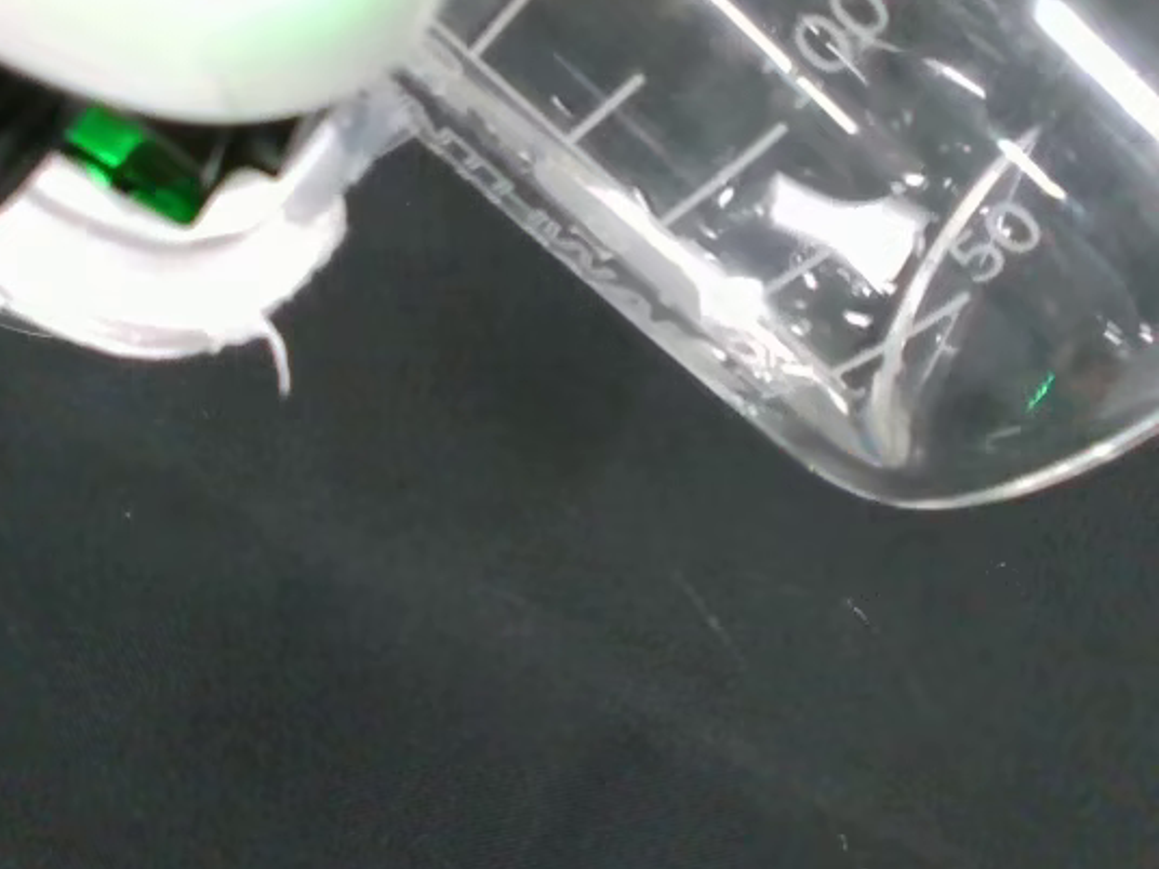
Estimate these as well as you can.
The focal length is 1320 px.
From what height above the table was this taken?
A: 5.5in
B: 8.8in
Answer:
B
